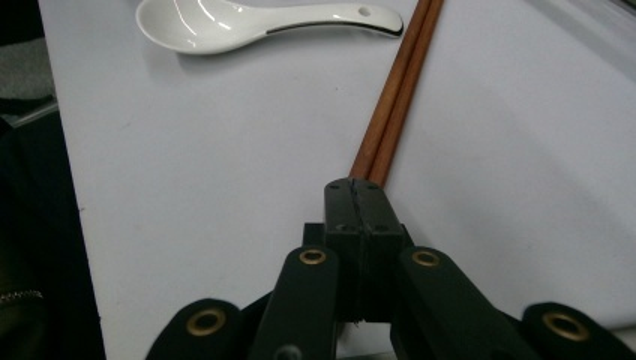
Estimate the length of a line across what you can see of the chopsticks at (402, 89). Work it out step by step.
Physical size ≈ 1.3 cm
Opposite edges: (384, 84), (412, 93)
Apparent size = √((412 − 384)² + (93 − 84)²) = 29 px
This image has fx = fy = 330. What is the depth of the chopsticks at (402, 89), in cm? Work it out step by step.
Depth = focal length × physical size ÷ apparent size = 330 × 1.3 ÷ 29 = 14.8 cm
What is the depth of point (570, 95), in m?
0.138
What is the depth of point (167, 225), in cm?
13.7
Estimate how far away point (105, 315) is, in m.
0.124
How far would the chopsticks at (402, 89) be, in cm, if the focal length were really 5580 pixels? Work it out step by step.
Depth = focal length × physical size ÷ apparent size = 5580 × 1.3 ÷ 29 = 250.1 cm
